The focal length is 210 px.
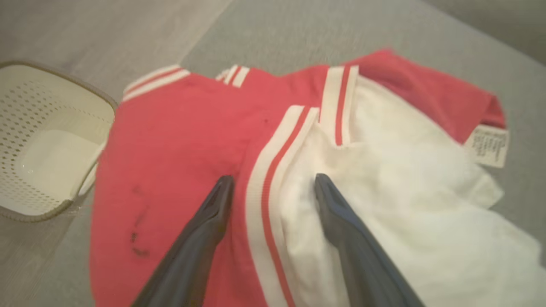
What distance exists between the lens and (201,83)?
144 mm

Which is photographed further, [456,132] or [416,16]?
[416,16]

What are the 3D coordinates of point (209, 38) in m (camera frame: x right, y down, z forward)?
(-0.051, -0.100, 0.165)

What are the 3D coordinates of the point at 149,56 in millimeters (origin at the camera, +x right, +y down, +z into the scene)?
(-332, -287, 550)

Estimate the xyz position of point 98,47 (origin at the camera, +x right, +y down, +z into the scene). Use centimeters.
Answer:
(-47.1, -31.3, 54.0)

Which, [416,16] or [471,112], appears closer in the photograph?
[471,112]

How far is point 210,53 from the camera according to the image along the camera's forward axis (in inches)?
6.20

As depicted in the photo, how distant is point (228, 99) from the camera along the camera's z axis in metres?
0.14

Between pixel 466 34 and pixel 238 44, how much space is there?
0.20 m

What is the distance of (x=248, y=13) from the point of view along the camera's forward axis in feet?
0.56

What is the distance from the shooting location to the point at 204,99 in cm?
13.9

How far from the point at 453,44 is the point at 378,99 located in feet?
0.38

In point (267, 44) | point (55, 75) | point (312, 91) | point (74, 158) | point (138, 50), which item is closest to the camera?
point (312, 91)

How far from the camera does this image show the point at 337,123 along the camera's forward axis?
0.12 metres

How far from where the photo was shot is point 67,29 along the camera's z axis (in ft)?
1.79

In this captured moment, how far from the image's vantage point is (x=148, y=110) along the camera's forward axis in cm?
14.1

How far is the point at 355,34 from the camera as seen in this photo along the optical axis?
0.16 m

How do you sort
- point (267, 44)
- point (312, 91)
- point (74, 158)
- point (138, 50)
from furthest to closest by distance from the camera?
point (138, 50) > point (74, 158) > point (267, 44) > point (312, 91)

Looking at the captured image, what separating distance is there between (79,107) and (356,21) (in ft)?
1.61

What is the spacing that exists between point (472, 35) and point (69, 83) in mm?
560

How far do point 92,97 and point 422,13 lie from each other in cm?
48.3

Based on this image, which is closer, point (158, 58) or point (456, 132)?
point (456, 132)

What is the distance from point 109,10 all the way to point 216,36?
68.3cm
